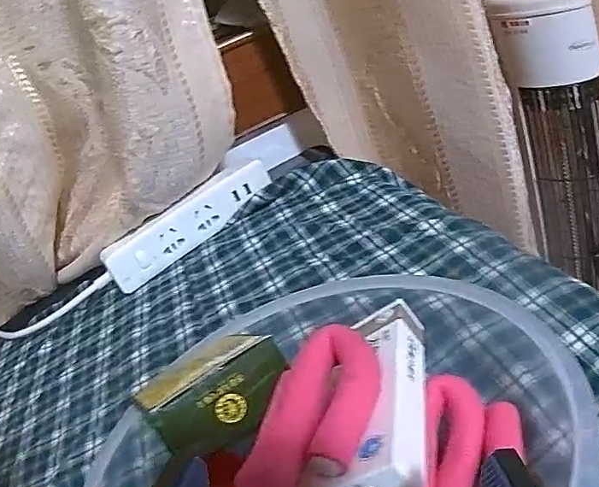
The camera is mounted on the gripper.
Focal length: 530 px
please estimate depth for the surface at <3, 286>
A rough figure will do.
0.53 m
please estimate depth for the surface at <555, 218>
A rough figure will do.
0.59 m
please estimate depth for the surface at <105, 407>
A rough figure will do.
0.34 m
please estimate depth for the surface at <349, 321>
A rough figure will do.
0.27 m
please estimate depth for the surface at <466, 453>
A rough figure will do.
0.18 m
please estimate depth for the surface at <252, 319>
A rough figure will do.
0.29 m
